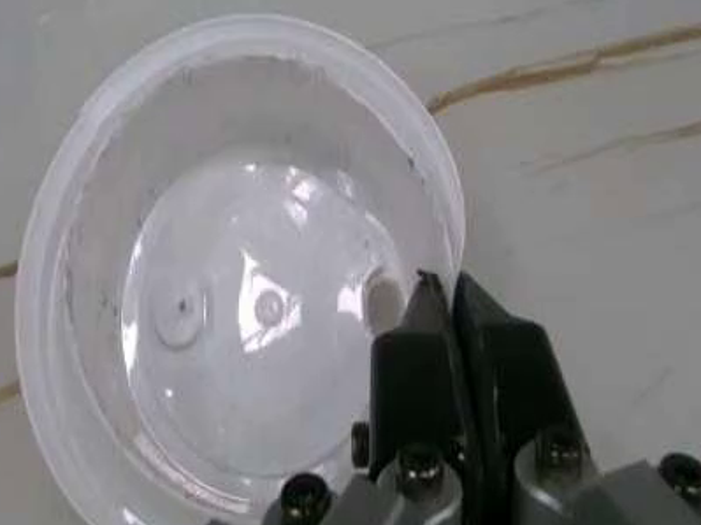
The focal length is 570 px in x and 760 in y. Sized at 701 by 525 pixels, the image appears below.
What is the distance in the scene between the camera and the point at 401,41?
194mm

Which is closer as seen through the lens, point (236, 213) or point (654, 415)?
point (654, 415)

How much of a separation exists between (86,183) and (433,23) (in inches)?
4.54

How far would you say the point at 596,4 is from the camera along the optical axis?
0.644 ft

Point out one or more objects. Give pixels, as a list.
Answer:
- clear round plastic lid [227,327]

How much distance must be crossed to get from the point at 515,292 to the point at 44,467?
12.2 centimetres

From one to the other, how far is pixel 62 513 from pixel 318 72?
10.7 cm

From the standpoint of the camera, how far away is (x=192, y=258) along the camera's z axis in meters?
0.17

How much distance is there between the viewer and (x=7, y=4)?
216 mm

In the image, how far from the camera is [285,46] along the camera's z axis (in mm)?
168

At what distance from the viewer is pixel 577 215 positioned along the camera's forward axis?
15.9 cm

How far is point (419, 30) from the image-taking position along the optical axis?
0.644ft

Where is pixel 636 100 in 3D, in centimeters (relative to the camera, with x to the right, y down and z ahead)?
(9.0, -3.8, 17.6)

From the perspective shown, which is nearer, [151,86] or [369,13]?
[151,86]

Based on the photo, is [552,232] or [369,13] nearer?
[552,232]

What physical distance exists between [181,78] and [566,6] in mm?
129

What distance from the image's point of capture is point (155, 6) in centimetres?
21.0

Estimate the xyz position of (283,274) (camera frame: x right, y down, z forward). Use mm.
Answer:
(-19, 3, 163)
